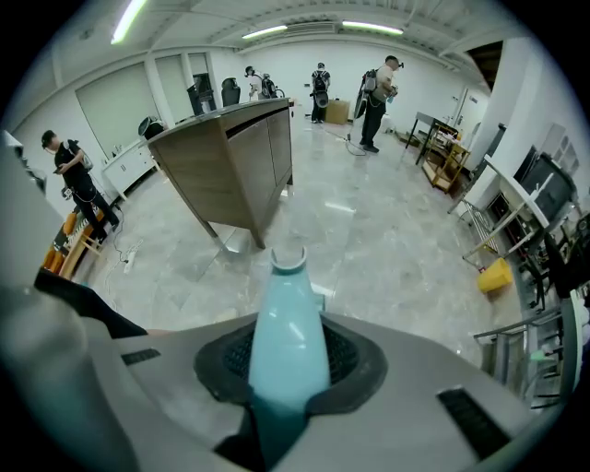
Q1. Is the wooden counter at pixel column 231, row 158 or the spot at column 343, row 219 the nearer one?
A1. Pretty sure it's the wooden counter at pixel column 231, row 158.

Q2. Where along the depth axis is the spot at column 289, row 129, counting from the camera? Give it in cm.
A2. Estimated at 86.4 cm.

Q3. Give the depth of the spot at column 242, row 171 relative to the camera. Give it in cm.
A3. That's 49.6 cm.

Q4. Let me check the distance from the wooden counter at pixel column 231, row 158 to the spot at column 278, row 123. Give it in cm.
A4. Estimated: 52.1 cm.

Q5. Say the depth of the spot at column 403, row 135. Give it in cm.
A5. 247.4 cm or so.

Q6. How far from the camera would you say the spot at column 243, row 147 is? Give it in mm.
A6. Somewhere near 460 mm.

